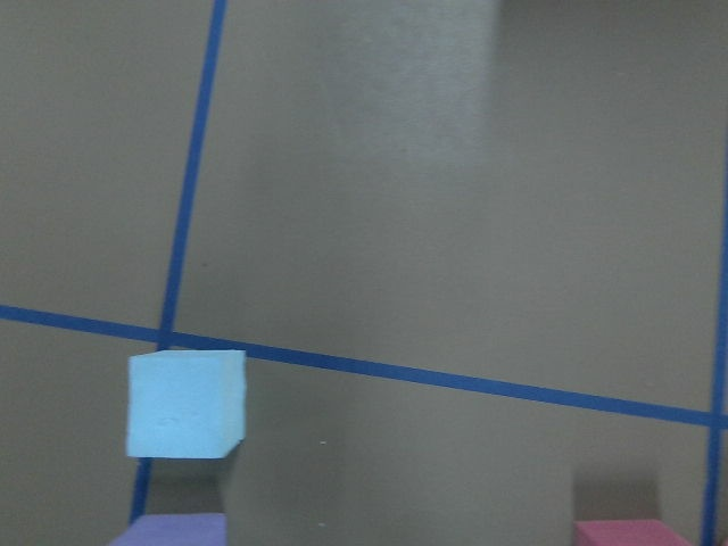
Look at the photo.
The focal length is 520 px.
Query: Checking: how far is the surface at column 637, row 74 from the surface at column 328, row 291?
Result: roughly 30.2 centimetres
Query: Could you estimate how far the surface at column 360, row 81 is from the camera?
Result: That's 41.9 centimetres.
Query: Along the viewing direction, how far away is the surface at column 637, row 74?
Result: 41.9 centimetres.
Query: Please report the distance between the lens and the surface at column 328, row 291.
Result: The camera is 40.3 centimetres from the surface at column 328, row 291.
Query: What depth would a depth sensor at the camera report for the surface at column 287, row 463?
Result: Around 39.1 centimetres.
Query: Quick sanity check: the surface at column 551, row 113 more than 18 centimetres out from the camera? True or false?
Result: True.
